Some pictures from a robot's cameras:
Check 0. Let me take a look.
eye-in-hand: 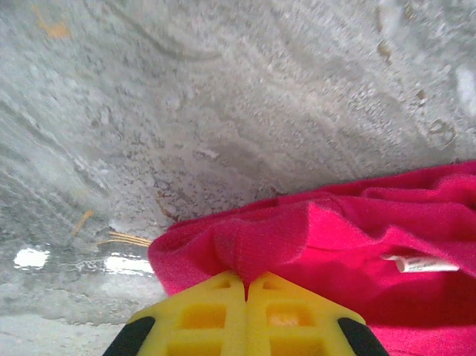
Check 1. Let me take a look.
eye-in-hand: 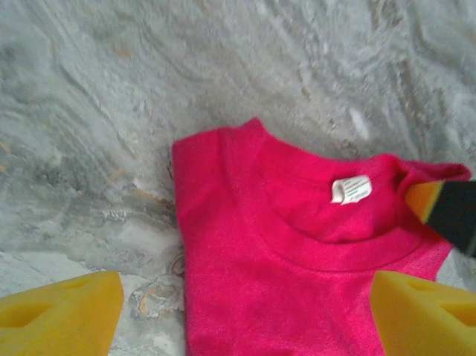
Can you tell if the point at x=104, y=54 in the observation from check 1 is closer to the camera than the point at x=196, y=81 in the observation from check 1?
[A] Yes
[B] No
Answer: [A]
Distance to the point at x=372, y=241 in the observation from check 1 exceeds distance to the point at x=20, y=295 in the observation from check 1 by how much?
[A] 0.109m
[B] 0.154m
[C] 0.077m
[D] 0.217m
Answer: [B]
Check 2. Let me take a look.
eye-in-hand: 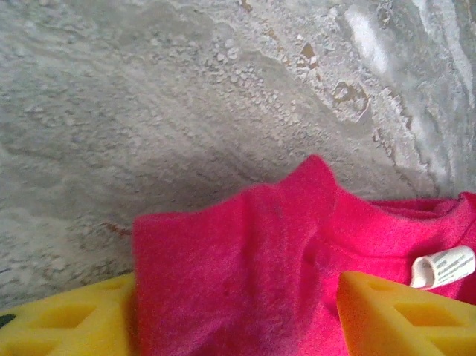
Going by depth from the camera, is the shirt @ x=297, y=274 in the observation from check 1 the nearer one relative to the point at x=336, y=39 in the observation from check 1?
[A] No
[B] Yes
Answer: [B]
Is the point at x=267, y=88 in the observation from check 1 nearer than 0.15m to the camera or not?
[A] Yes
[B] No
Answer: [B]
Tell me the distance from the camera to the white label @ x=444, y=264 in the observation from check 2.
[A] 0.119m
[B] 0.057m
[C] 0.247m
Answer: [A]
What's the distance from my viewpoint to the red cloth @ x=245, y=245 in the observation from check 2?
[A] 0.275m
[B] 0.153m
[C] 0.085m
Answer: [C]
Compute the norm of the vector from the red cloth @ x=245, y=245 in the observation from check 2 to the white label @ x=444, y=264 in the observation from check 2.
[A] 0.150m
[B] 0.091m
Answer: [B]
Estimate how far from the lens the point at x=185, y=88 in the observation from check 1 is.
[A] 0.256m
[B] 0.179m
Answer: [B]
